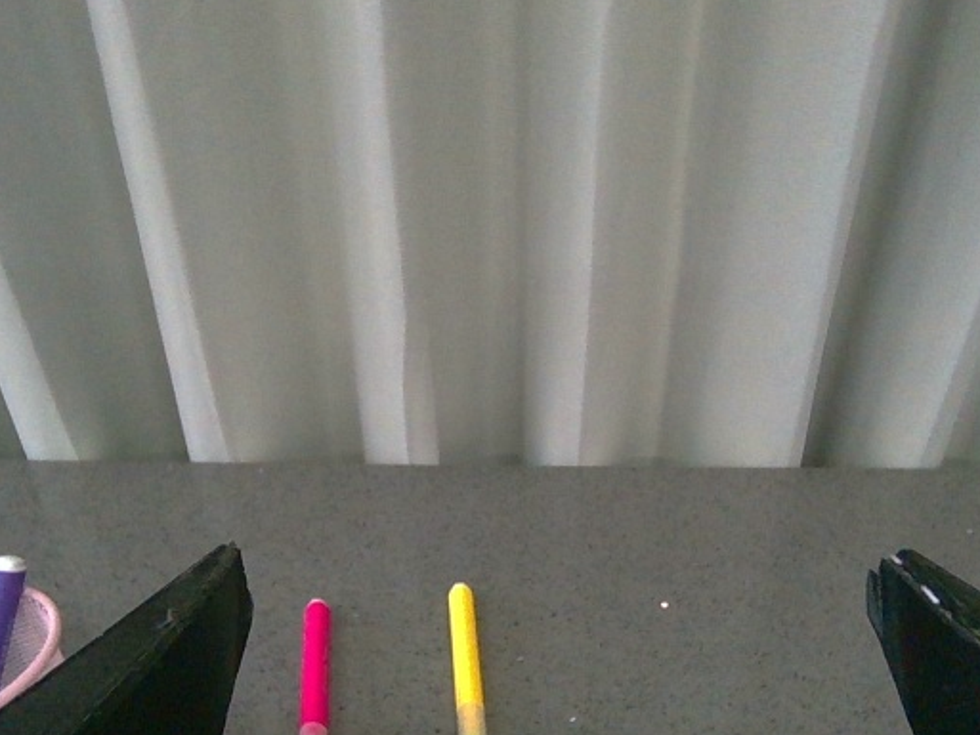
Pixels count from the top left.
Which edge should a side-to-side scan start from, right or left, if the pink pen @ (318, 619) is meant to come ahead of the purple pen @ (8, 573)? Right
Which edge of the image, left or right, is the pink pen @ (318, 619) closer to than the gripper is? Left
